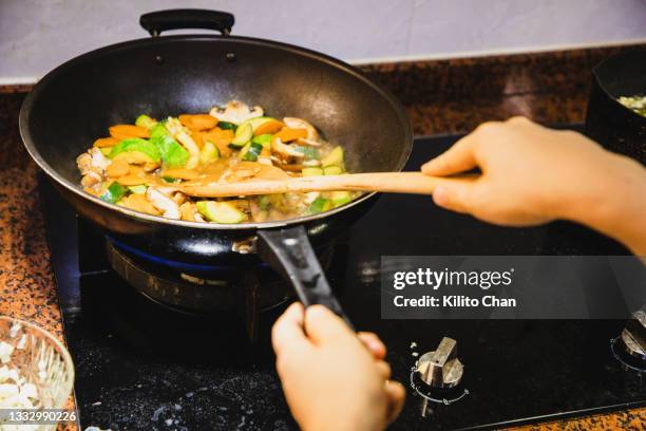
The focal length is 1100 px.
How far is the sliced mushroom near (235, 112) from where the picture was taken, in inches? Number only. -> 41.6
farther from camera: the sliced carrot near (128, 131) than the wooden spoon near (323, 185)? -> yes
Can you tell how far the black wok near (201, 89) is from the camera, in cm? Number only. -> 106.4
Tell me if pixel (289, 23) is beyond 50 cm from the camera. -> yes
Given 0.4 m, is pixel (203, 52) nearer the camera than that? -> no
